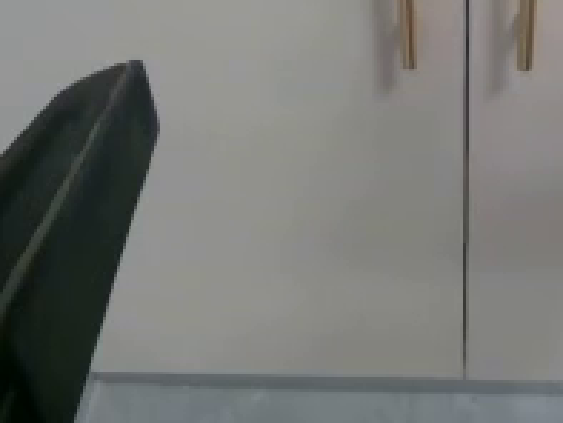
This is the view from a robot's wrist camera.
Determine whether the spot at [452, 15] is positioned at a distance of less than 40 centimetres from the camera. No
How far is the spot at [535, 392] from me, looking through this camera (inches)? ~42.1 inches
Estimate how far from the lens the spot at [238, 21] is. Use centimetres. ~66.6 centimetres
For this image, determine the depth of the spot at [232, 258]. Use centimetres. ~87.5 centimetres
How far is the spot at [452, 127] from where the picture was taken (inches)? ~28.0 inches
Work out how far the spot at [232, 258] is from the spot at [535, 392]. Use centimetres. ~42.5 centimetres
